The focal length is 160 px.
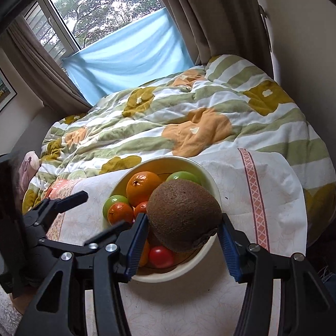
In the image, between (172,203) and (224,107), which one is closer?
(172,203)

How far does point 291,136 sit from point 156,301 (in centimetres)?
52.5

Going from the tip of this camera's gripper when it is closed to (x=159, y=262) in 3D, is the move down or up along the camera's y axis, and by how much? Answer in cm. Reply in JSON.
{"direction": "down", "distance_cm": 7.5}

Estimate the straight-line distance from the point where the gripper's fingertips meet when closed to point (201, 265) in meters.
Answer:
0.10

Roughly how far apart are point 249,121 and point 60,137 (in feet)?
4.36

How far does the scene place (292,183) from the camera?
168mm

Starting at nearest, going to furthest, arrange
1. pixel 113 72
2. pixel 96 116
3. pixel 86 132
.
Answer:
pixel 86 132, pixel 96 116, pixel 113 72

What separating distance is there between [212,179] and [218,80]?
2.631 feet

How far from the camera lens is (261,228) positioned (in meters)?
0.17

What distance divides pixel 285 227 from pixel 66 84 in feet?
5.90

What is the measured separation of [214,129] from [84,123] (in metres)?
1.08

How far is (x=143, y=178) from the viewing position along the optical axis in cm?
23.4

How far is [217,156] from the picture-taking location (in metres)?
0.28

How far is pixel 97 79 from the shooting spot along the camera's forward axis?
4.208ft

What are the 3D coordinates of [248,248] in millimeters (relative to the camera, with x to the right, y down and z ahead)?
(42, 43, 68)

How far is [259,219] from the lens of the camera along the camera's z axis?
0.590 ft

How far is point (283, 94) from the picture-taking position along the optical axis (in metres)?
0.48

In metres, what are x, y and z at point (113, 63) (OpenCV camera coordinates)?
(-0.525, -0.963, 1.169)

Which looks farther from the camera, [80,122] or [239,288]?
[80,122]

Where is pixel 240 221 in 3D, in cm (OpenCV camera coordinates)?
(9.8, 7.2, 19.2)

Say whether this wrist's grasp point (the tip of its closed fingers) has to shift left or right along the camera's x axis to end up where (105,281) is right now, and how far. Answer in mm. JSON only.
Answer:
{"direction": "left", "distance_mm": 40}

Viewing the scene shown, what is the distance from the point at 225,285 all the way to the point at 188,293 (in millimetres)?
50

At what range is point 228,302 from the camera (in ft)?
0.43

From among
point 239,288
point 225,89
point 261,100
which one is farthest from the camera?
point 225,89

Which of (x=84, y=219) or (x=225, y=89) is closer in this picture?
(x=84, y=219)

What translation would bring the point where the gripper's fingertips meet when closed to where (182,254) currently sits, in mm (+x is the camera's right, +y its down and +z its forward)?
(5, 73, 64)

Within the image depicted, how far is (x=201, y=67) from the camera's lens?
0.94 metres
